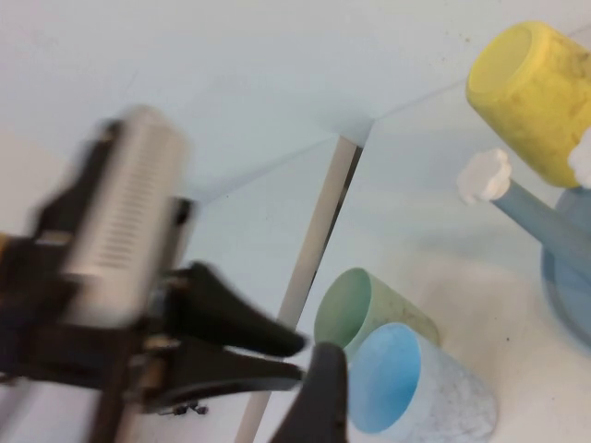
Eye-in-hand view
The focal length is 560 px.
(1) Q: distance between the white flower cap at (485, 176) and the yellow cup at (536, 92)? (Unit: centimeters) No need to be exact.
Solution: 7 centimeters
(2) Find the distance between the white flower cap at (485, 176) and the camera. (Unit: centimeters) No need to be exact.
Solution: 27 centimeters
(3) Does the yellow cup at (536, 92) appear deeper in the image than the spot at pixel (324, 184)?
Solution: no
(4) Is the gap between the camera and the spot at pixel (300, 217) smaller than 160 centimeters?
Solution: yes
